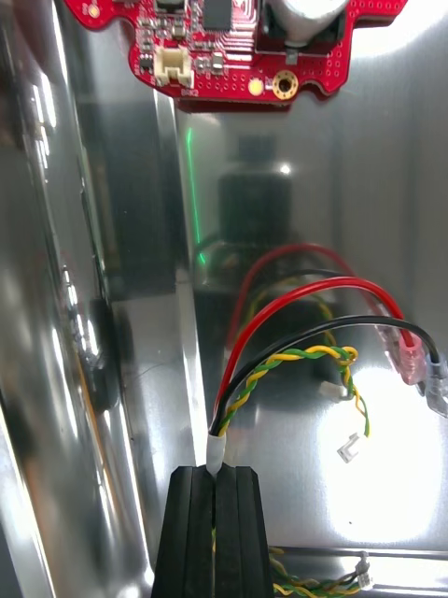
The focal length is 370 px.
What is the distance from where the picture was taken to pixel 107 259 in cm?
11.2

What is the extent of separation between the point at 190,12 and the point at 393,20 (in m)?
0.048

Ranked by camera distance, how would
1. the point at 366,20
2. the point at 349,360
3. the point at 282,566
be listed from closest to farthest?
the point at 366,20, the point at 349,360, the point at 282,566

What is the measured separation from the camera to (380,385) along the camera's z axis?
11.4cm

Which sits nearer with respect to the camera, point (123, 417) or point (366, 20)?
point (366, 20)

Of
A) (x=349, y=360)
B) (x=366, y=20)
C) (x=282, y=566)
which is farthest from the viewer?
(x=282, y=566)

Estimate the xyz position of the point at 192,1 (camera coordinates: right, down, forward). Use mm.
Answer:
(-5, -66, 81)

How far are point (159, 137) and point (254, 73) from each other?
30mm

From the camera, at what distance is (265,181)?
0.101m

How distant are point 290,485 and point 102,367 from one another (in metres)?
0.077

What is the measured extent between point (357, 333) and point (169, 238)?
0.063 m

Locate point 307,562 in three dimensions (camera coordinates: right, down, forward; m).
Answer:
(0.034, 0.099, 0.136)

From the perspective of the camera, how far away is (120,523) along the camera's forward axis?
0.440ft

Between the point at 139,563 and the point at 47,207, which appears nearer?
the point at 47,207

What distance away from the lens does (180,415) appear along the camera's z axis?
0.124 meters

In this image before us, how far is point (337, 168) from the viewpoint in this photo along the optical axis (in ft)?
0.323

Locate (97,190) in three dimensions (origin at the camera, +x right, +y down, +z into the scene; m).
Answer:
(-0.034, -0.031, 0.106)

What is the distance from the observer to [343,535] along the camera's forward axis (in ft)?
0.431

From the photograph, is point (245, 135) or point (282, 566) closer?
point (245, 135)

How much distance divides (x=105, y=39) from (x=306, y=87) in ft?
0.177

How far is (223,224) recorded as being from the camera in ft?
0.347

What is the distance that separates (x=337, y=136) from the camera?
0.096 meters

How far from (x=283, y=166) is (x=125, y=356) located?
0.075m
